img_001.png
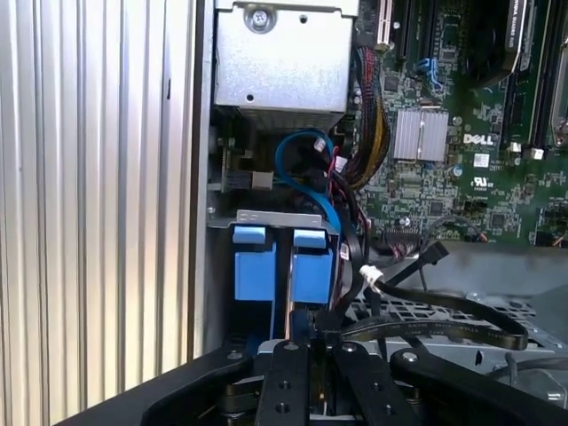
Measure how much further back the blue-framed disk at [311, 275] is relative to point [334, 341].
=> 5.4 centimetres.
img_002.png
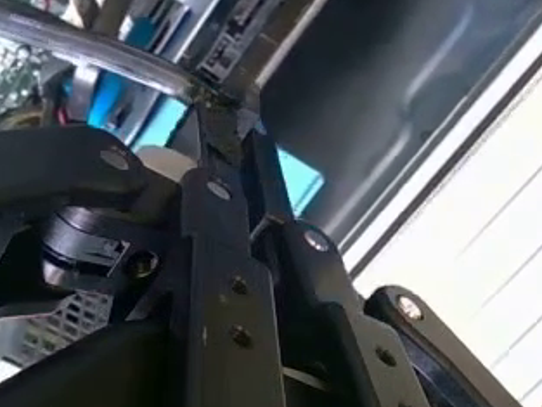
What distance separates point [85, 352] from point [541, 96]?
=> Roughly 34.1 centimetres.
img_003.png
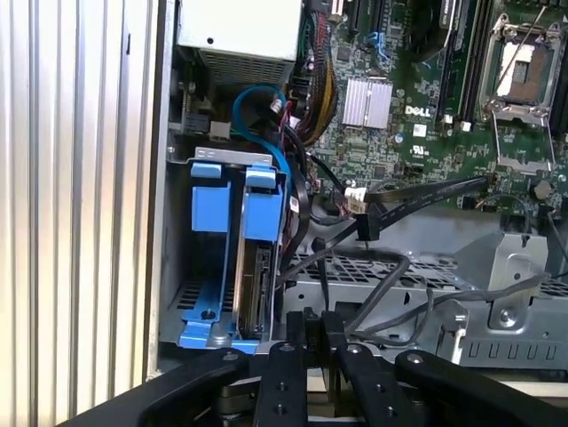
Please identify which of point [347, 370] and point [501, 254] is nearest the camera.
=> The nearer one is point [347, 370].
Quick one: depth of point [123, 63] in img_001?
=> Approximately 32.0 centimetres.
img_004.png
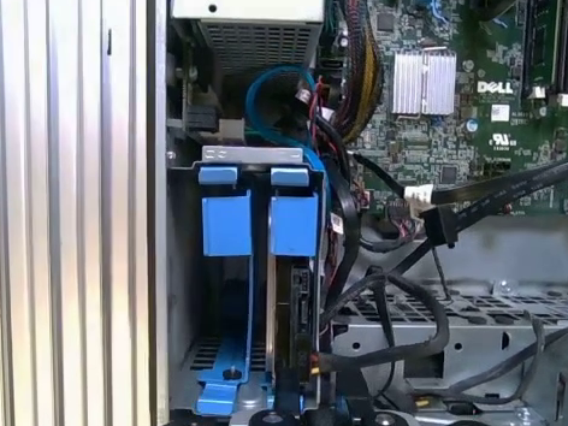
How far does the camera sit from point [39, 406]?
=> Approximately 36.2 centimetres.
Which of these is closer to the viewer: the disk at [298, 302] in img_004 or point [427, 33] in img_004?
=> Going with the disk at [298, 302] in img_004.
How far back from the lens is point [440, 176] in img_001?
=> 31.2 centimetres from the camera.
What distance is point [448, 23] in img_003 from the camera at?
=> Approximately 26.0 centimetres.
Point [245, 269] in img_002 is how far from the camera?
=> It's about 9.8 centimetres away.
